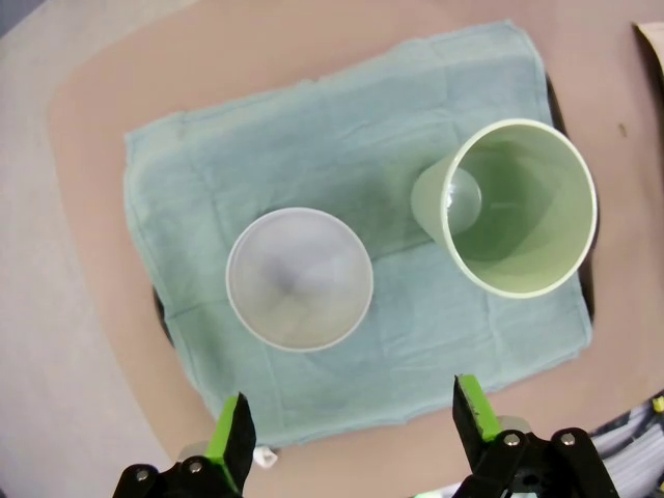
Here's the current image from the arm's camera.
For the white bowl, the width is 4.6 in.
